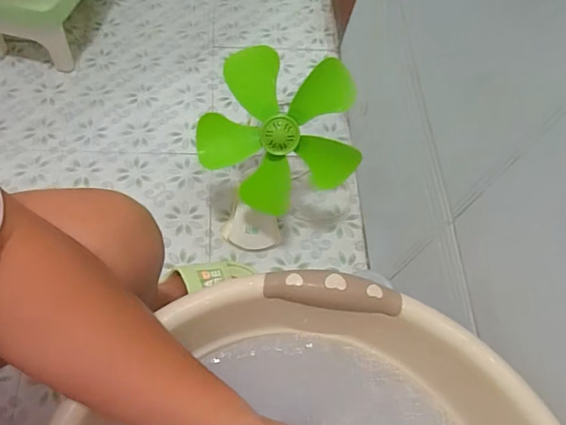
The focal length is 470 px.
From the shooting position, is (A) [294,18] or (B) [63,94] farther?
(A) [294,18]

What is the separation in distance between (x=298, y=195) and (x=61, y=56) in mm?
616

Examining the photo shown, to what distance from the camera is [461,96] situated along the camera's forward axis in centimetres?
101.7

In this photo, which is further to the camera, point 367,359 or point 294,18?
point 294,18

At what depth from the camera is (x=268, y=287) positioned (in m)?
0.39

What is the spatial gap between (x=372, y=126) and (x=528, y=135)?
293 millimetres

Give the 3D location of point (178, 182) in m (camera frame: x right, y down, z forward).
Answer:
(-0.211, -0.060, 0.926)

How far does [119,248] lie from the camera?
0.34 m

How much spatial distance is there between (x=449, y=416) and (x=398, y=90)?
2.617 ft

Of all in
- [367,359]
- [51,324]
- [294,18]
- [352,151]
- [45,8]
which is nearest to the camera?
[51,324]

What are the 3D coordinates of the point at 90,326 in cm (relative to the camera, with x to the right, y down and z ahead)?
(-12.0, 7.1, 27.8)

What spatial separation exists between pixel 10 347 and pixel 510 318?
3.098 feet

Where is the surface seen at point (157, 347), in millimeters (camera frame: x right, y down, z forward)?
(-86, 92, 307)

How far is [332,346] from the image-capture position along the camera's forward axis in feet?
1.47

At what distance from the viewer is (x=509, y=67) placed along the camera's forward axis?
3.142 ft

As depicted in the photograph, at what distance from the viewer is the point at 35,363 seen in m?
0.27

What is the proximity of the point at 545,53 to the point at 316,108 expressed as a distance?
50.2 centimetres

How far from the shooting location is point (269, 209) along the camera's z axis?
2.481ft

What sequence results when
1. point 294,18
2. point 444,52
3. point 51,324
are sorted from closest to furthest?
point 51,324 < point 444,52 < point 294,18

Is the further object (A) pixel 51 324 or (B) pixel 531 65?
(B) pixel 531 65

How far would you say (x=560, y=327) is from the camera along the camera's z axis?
3.047ft

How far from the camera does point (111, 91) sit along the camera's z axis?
1.02 metres

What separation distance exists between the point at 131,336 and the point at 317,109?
1.571 ft
